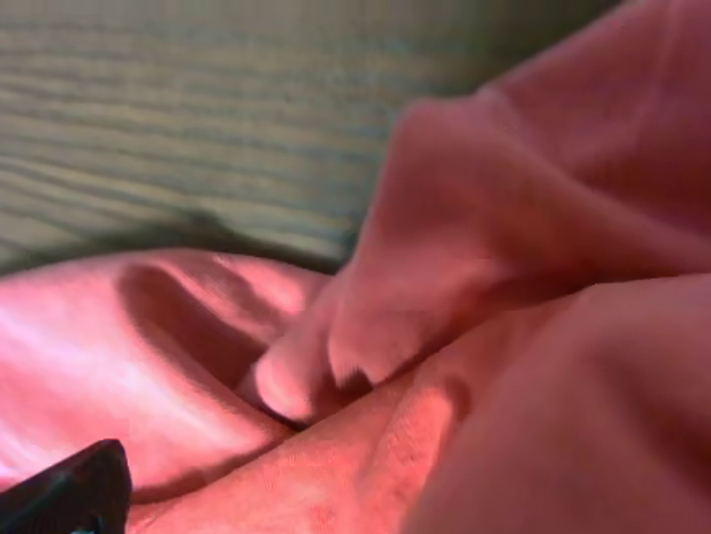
[INFO] alignment offset from the gripper axis to the fabric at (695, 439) (millimetres): right: 42, up: 24
